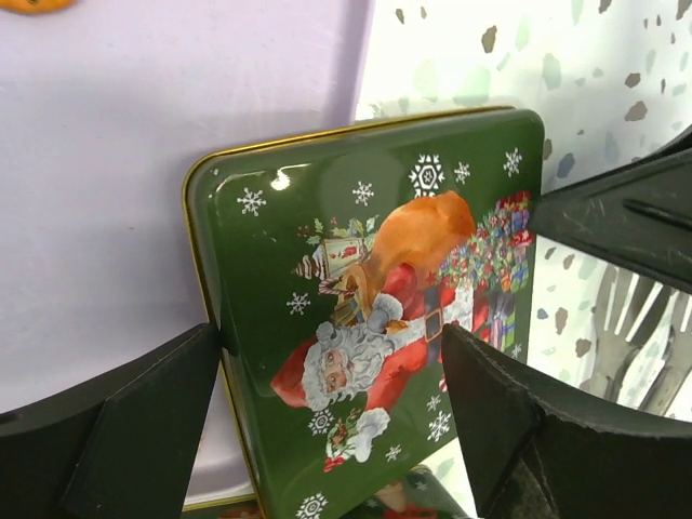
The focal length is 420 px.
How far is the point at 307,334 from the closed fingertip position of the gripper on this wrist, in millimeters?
12

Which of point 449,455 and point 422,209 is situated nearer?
point 422,209

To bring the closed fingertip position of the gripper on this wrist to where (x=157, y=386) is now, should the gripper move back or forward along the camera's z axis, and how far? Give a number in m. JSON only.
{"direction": "back", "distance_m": 0.050}

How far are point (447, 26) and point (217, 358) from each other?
0.555 ft

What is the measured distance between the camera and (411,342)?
186mm

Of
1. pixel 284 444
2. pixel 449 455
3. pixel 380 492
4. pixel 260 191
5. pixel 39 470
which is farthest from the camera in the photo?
pixel 449 455

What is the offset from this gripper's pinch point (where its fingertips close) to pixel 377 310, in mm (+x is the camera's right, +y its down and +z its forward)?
(18, -5, 23)

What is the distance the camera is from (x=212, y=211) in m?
0.128

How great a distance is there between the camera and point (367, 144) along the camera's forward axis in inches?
5.98

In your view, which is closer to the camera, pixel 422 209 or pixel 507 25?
pixel 422 209

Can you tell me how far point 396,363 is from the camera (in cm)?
18.4

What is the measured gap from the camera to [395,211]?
6.43 inches

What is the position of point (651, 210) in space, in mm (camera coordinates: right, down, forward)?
(113, -20, 158)

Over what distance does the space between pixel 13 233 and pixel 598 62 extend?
285 mm

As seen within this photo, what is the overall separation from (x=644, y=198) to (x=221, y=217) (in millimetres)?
156

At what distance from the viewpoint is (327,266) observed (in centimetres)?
15.3

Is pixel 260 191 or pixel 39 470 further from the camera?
pixel 260 191

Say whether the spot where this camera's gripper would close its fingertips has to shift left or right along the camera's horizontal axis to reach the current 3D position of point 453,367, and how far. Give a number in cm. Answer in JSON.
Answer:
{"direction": "right", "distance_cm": 4.0}

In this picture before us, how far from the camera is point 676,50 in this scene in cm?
25.9

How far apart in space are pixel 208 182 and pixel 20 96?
0.207ft

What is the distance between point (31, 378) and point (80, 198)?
0.068 meters

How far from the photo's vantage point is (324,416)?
17.0 centimetres

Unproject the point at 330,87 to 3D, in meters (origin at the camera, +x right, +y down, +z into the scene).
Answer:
(-0.009, -0.070, 0.167)

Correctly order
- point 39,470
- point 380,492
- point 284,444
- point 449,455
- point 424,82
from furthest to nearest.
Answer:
1. point 449,455
2. point 380,492
3. point 424,82
4. point 284,444
5. point 39,470

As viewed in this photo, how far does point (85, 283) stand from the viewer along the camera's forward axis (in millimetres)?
148

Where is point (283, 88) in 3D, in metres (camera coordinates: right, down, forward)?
(-0.026, -0.067, 0.160)

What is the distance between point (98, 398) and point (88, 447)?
0.037 feet
